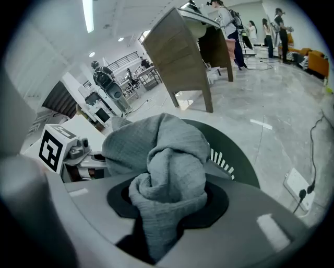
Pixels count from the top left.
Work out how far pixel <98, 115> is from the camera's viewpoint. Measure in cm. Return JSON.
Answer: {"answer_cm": 193.7}
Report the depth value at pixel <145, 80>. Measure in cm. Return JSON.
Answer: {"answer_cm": 268.6}
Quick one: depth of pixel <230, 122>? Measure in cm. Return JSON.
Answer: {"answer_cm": 44.3}
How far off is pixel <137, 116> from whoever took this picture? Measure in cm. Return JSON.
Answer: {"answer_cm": 134.6}
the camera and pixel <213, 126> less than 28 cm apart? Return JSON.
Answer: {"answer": false}
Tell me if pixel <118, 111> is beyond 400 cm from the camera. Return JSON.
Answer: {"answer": false}
